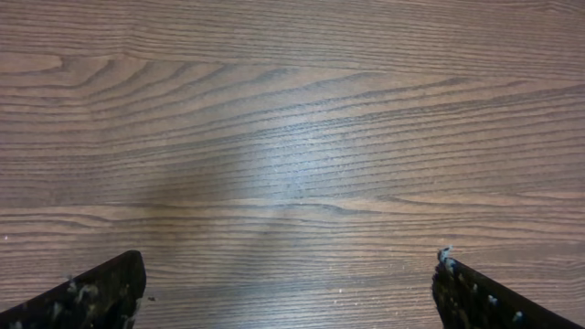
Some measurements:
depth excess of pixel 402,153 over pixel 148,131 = 0.04m
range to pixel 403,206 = 0.29m
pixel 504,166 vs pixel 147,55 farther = Pixel 504,166
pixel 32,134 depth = 0.24m
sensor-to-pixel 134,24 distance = 0.25m
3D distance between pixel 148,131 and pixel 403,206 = 0.24m
